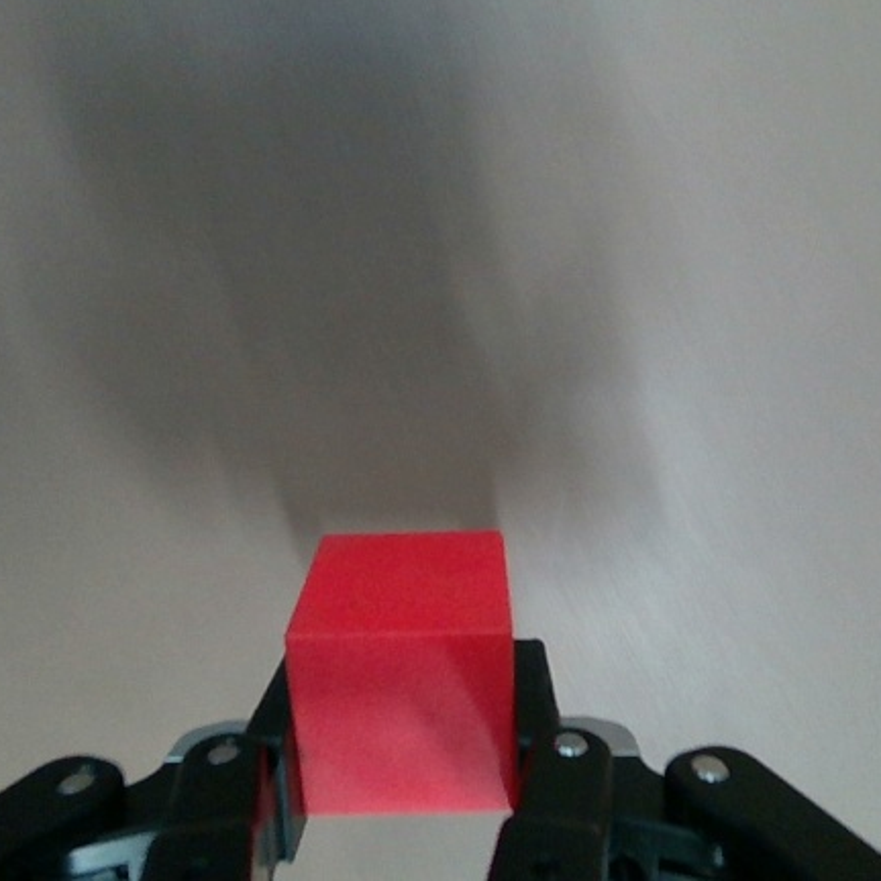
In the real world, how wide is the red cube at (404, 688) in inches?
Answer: Approx. 1.4 inches
